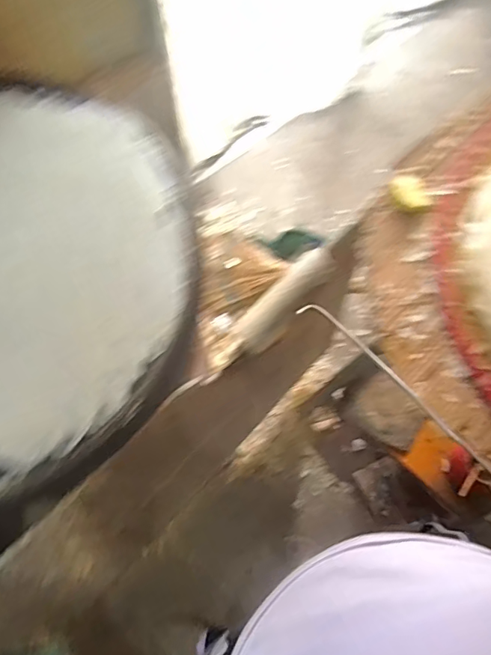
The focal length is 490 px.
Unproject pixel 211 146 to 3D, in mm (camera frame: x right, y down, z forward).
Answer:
(-107, -546, 1525)

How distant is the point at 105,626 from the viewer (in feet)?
3.54

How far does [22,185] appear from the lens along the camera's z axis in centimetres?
66.6

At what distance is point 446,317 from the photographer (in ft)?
2.20

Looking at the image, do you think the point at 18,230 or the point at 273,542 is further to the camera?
the point at 273,542

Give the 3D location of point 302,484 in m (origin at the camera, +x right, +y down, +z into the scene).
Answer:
(0.144, 0.404, 1.225)

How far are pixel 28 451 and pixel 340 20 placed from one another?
176.7 centimetres

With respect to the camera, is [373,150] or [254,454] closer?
[254,454]

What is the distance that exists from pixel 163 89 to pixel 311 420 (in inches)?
34.04

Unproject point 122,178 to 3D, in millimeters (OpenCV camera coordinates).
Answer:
(-168, -201, 670)

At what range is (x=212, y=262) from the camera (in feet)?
4.50

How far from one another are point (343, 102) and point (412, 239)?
3.465ft

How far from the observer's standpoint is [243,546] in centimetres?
117.6

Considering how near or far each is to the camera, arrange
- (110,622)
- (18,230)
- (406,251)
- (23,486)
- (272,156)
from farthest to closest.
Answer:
(272,156) > (110,622) > (406,251) > (18,230) > (23,486)

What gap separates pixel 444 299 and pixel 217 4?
143.9 centimetres

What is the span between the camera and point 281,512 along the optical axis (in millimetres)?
1206

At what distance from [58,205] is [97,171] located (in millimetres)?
73

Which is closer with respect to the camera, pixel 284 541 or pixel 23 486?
pixel 23 486

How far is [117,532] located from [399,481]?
0.69 metres

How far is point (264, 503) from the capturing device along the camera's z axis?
3.961 feet

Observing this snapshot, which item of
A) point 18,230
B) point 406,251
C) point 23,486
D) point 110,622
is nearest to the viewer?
point 23,486

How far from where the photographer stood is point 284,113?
1654 mm

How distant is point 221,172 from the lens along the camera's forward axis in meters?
1.56
